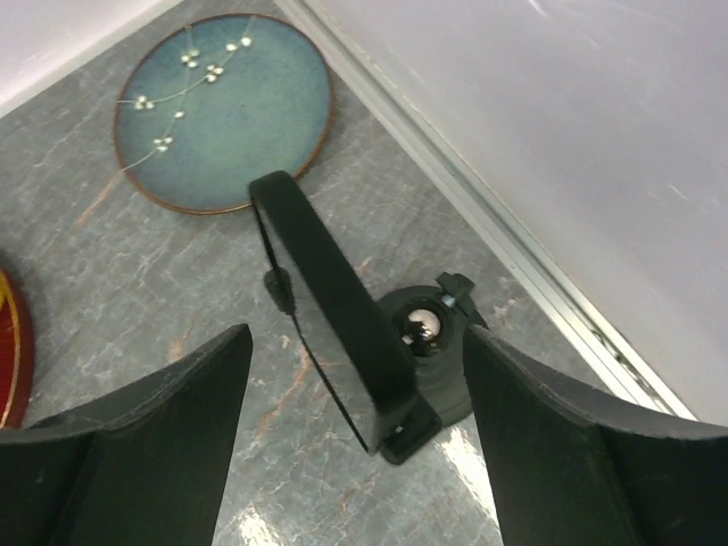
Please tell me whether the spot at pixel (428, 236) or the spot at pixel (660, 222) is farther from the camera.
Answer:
The spot at pixel (428, 236).
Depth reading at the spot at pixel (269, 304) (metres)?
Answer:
About 0.382 m.
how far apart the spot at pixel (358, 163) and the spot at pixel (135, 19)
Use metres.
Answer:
About 0.326 m.
